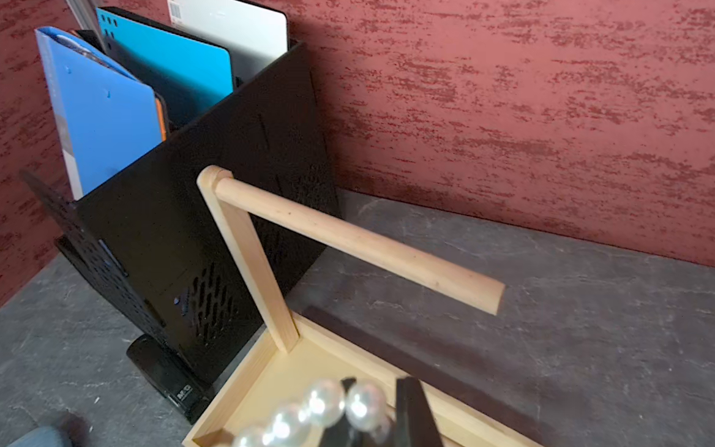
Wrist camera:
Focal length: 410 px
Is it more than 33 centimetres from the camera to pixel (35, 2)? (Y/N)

Y

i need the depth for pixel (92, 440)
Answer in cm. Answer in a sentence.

Pixel (92, 440) is at a depth of 47.7 centimetres.

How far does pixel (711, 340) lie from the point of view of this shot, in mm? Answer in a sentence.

The camera is separated from pixel (711, 340) by 440 millimetres.

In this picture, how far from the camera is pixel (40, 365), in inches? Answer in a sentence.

The distance from the camera to pixel (40, 365) is 21.4 inches.

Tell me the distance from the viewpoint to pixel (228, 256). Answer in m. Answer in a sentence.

The camera sees pixel (228, 256) at a depth of 0.439 metres.

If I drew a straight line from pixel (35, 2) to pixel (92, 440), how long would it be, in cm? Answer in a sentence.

The vector from pixel (35, 2) to pixel (92, 440) has a length of 55.6 centimetres.

